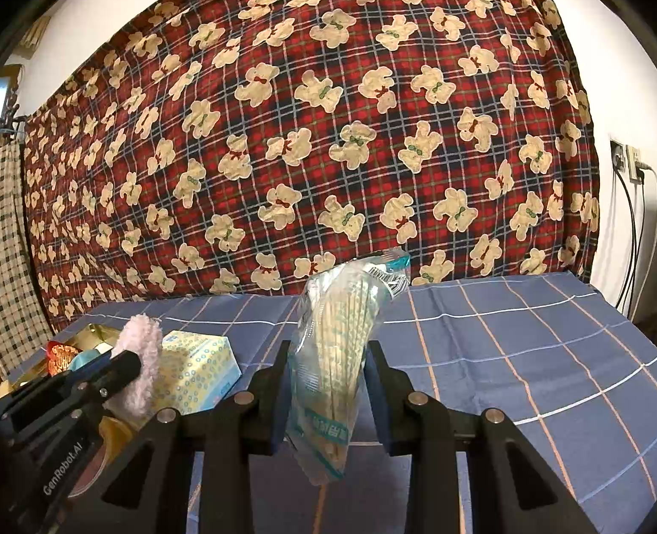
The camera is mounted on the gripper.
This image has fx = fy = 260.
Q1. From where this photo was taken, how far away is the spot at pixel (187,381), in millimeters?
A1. 177

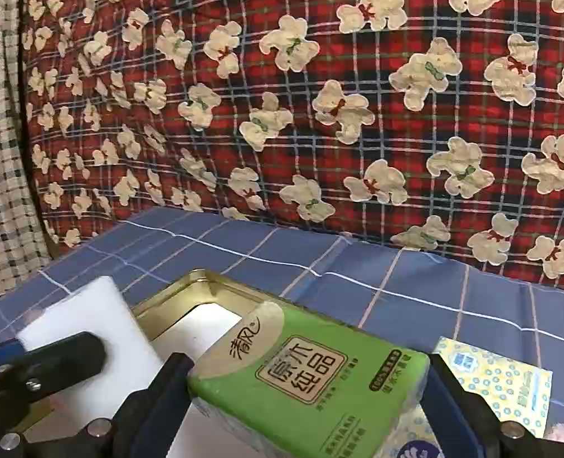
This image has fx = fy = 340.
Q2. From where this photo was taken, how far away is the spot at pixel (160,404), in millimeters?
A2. 80

